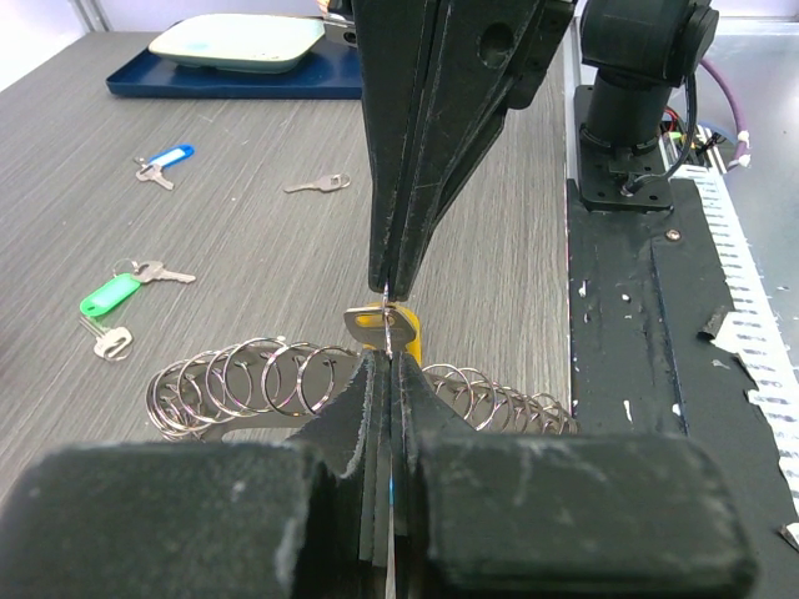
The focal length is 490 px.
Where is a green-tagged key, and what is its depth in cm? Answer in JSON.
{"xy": [120, 287], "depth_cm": 36.9}
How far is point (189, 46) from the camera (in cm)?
61.2
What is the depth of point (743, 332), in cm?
30.8
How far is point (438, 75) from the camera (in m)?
0.120
